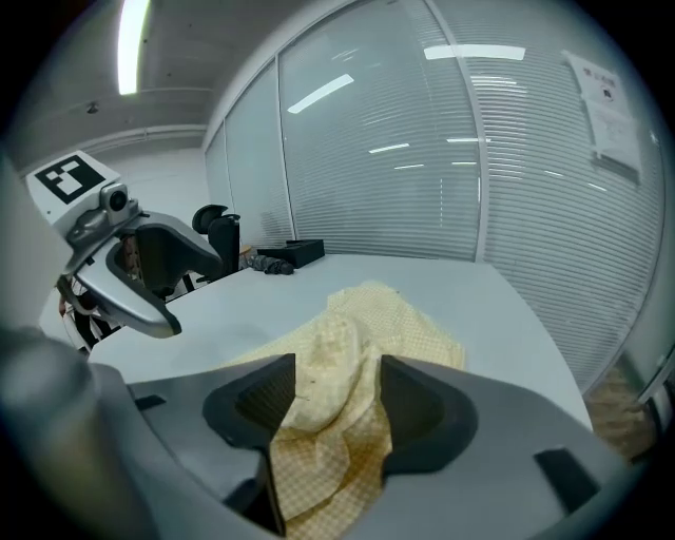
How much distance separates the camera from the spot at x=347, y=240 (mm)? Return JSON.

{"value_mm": 848}

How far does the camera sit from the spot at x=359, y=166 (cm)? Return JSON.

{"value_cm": 66.0}

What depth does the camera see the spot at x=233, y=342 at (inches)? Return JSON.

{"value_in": 9.5}

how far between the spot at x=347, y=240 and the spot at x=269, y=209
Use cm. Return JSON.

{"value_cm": 74.6}

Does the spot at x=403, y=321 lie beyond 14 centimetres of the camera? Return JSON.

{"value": true}

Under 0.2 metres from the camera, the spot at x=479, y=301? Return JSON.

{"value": false}

